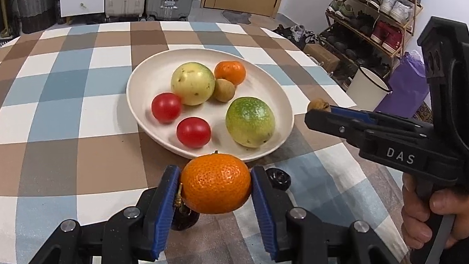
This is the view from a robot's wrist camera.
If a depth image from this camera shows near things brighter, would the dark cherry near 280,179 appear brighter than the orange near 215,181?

no

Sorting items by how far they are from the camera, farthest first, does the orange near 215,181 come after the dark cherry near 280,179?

yes

